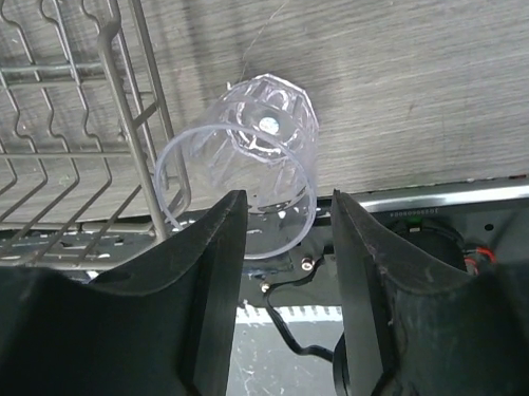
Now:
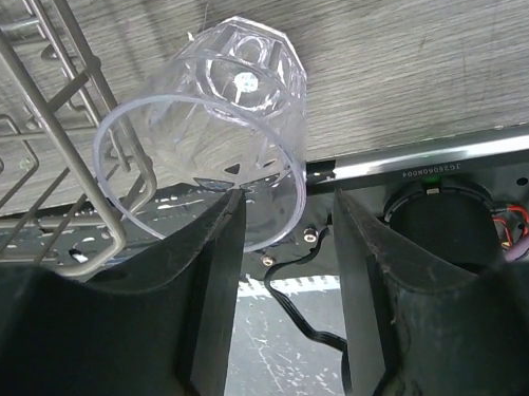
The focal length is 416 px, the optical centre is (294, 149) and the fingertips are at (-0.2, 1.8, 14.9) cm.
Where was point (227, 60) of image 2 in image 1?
[260, 104]
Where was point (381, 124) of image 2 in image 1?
[375, 169]
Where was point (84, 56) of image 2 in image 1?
[157, 92]
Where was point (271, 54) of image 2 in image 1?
[295, 104]
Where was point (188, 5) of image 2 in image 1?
[231, 62]
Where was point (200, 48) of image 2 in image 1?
[238, 95]
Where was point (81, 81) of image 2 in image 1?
[151, 111]
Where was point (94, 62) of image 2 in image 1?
[162, 97]
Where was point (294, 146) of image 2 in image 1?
[310, 173]
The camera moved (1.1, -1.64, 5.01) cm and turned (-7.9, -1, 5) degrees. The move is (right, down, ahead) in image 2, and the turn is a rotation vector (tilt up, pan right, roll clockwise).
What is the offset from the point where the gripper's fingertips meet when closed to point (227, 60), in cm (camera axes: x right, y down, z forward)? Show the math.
Match in image 1: (260, 104)
Lens distortion: small
Without the rotation = (260, 104) rotated by (7.9, 1, -5) degrees = (260, 48)
Shift in x = 260 - 227 = 33 px
Pixels from centre = 260 - 294 = -34 px
Depth = (focal length · move right - pixels from centre · move ahead) / shift = (416 · 1.1 - (-34) · 5.01) / 33 = (457.6 - (-170.34)) / 33 = 627.94 / 33 = 19.0 cm
Right of the camera = (x - centre x) · depth / focal length = (227 - 294) · 19.0 / 416 = -3.1 cm
Down from the camera = (y - centre y) · depth / focal length = (60 - 149) · 19.0 / 416 = -4.1 cm
From the fingertips = (right, down, depth) - fingertips = (-3.1, -4.1, 19.0) - (-0.2, 1.8, 14.9) = (-2.9, -5.9, 4.1) cm
Between the fingers? no
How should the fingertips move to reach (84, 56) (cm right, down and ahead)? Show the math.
Match in image 1: (157, 92)
Lens distortion: small
Without the rotation = (157, 92) rotated by (7.9, 1, -5) degrees = (154, 45)
Shift in x = 154 - 84 = 70 px
Pixels from centre = 154 - 294 = -140 px
Depth = (focal length · move right - pixels from centre · move ahead) / shift = (416 · 1.1 - (-140) · 5.01) / 70 = (457.6 - (-701.4)) / 70 = 1159 / 70 = 16.6 cm
Right of the camera = (x - centre x) · depth / focal length = (84 - 294) · 16.6 / 416 = -8.4 cm
Down from the camera = (y - centre y) · depth / focal length = (56 - 149) · 16.6 / 416 = -3.7 cm
From the fingertips = (right, down, depth) - fingertips = (-8.4, -3.7, 16.6) - (-0.2, 1.8, 14.9) = (-8.2, -5.5, 1.7) cm
Between the fingers? no
